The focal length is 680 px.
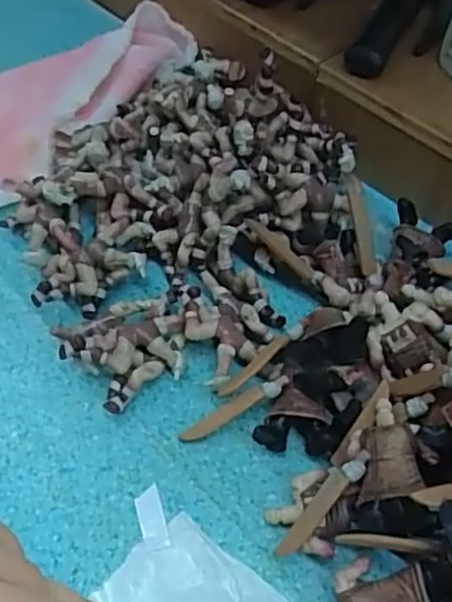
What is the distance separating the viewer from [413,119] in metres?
0.373

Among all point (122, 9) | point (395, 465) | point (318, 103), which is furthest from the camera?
point (122, 9)

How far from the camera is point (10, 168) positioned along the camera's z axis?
42.8cm

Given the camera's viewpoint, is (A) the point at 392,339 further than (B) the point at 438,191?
No

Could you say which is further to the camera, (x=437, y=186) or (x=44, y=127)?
(x=44, y=127)

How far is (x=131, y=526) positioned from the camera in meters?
0.299

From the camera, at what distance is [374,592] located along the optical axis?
25.8cm

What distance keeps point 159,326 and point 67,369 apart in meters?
0.054

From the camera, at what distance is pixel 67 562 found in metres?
0.291

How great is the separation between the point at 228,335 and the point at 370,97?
0.165 m

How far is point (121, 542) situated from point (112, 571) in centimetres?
1.3

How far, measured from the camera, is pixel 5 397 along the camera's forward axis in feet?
1.119

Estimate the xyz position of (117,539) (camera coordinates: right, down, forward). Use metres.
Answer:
(-0.048, 0.106, 0.296)

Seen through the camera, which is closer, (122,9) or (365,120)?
(365,120)

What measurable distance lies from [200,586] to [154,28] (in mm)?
378

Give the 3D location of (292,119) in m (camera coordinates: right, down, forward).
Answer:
(0.036, -0.098, 0.370)

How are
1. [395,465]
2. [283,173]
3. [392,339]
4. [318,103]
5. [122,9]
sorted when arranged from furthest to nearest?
[122,9] > [318,103] > [283,173] > [392,339] > [395,465]

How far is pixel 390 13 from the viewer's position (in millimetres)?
434

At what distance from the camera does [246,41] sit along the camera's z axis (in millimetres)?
448

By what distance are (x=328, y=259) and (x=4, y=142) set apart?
22.3 centimetres

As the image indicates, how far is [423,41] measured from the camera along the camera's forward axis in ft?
1.375

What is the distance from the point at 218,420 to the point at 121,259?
104 millimetres

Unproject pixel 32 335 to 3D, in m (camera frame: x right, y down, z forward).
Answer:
(-0.103, 0.019, 0.363)
